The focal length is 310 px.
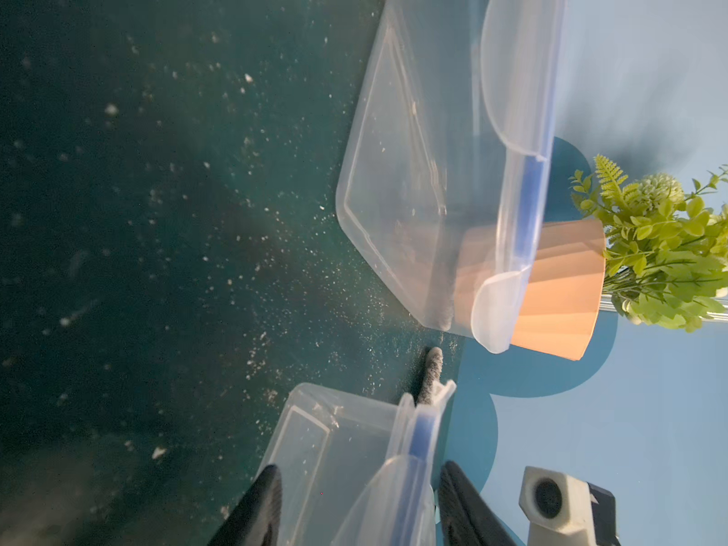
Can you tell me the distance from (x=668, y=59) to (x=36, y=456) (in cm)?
57.5

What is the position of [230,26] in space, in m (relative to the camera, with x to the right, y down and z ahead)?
(-0.037, -0.064, 0.088)

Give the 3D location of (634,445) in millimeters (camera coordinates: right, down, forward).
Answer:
(517, 308, 567)

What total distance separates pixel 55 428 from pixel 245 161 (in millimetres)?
76

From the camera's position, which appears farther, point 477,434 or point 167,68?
point 477,434

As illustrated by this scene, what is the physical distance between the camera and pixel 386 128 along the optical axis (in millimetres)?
185

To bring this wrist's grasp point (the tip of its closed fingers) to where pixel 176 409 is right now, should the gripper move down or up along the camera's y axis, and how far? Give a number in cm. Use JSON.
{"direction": "up", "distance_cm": 2.1}

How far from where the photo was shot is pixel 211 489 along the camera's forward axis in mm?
95

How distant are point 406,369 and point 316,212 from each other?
203mm

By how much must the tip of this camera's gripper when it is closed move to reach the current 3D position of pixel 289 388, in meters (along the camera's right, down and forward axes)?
(-0.031, -0.010, 0.034)

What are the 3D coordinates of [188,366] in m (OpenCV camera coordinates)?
(-0.050, 0.025, 0.084)

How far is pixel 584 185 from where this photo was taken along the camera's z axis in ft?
1.432

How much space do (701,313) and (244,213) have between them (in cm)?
51.5

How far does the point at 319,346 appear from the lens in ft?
0.477

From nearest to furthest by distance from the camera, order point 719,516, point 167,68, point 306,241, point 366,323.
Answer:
point 167,68 → point 306,241 → point 366,323 → point 719,516

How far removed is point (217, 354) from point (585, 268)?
0.423 meters

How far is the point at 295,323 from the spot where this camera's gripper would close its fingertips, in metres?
0.057

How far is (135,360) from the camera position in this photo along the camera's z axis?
0.235 ft

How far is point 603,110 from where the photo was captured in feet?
1.383

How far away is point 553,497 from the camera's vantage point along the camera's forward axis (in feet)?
0.555

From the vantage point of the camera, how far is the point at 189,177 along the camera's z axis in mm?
81

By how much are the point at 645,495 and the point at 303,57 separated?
808mm

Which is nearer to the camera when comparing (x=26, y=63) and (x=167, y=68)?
(x=26, y=63)

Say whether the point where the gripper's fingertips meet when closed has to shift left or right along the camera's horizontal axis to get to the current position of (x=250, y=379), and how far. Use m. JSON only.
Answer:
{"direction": "left", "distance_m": 0.040}

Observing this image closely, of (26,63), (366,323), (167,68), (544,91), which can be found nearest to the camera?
(26,63)

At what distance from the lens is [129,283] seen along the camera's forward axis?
6.9 centimetres

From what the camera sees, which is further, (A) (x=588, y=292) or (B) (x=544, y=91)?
(A) (x=588, y=292)
